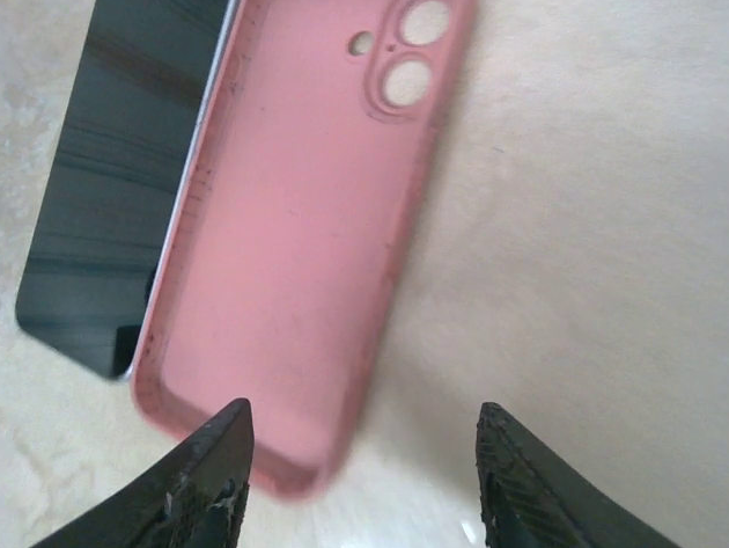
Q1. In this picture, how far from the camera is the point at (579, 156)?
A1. ~10.7 centimeters

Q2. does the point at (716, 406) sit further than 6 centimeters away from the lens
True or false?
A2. true

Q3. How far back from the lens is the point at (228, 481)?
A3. ~8.2 centimeters

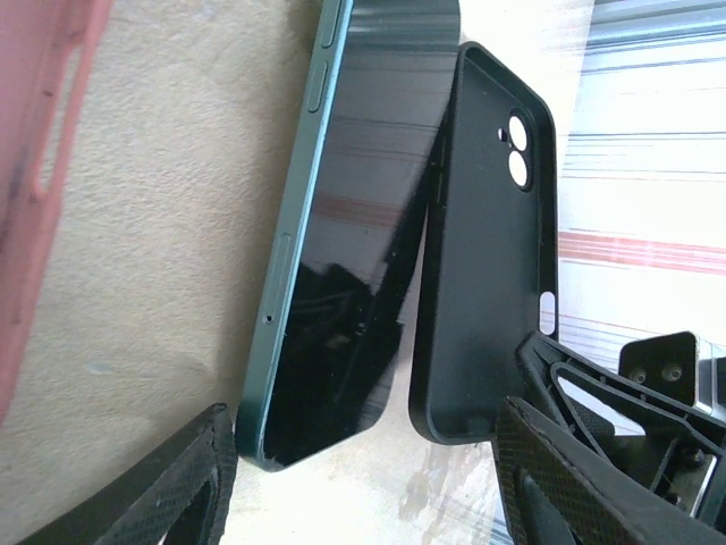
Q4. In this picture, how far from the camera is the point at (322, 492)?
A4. ~14.3 centimeters

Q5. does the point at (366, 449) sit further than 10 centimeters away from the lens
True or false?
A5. true

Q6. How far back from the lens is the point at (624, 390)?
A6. ~17.5 centimeters

